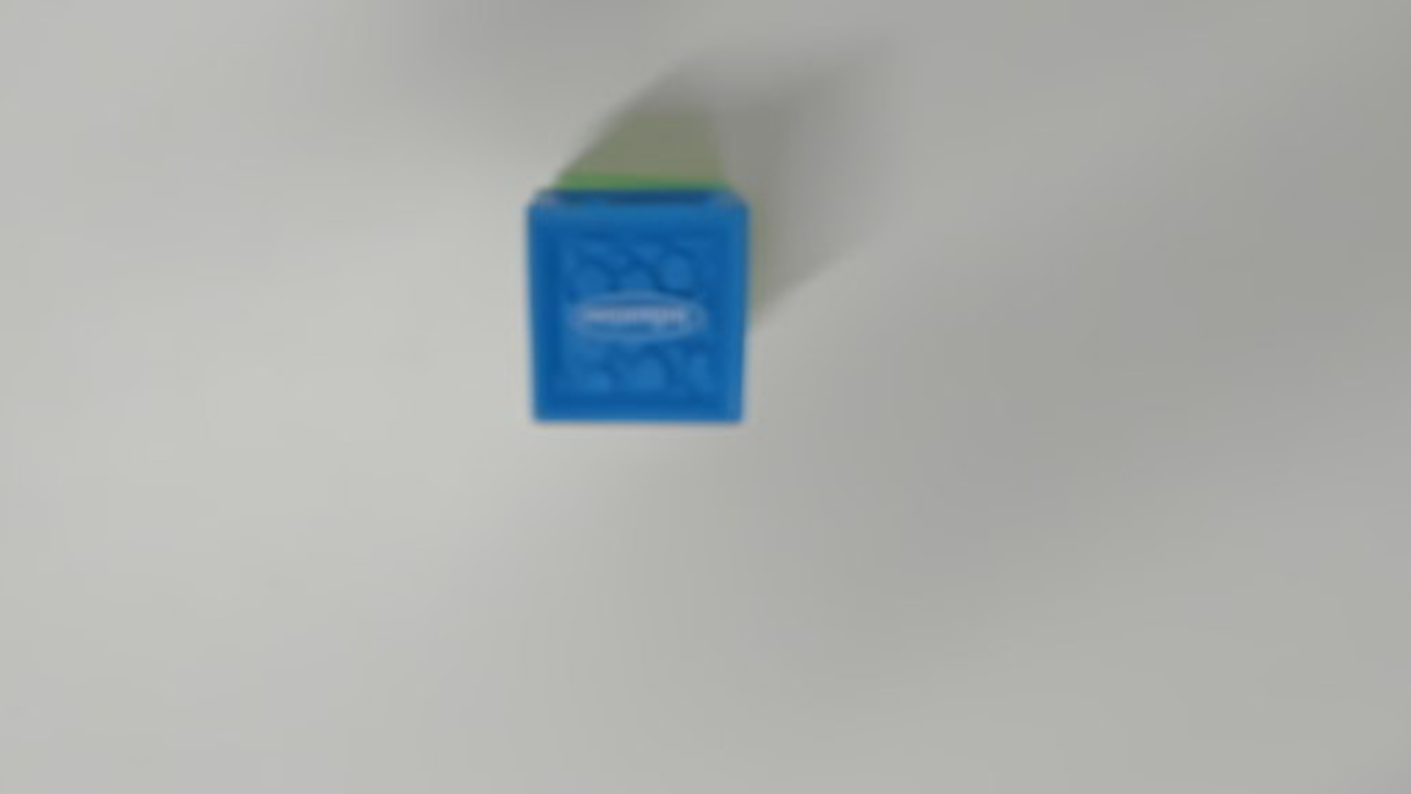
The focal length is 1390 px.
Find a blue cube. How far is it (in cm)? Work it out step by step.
Location: (637, 271)
Edges: (533, 304), (745, 304)
Size in the image = 745 - 533 = 212 px
Physical size ≈ 5.2 cm
Distance from the camera = focal length * physical size / size in the image = 1390 * 5.2 / 212 = 34.1 cm
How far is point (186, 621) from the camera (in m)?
0.486
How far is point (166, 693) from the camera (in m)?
0.494
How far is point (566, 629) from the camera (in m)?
0.483
